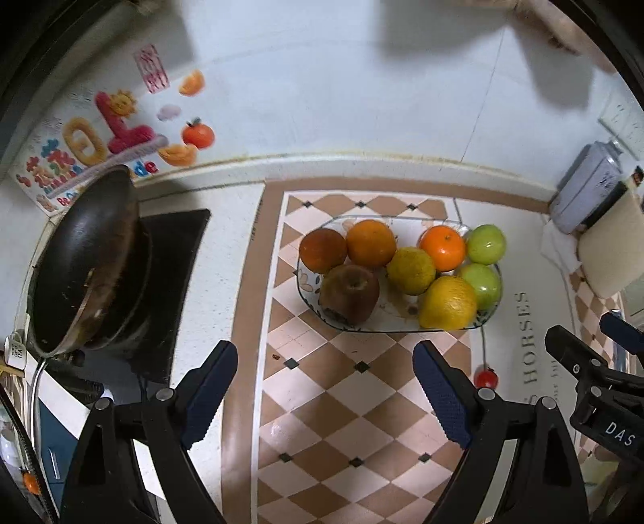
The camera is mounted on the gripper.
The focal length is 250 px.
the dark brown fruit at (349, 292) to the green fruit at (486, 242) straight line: 186 millimeters
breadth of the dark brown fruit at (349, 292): 61 millimeters
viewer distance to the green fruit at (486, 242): 259 millimeters
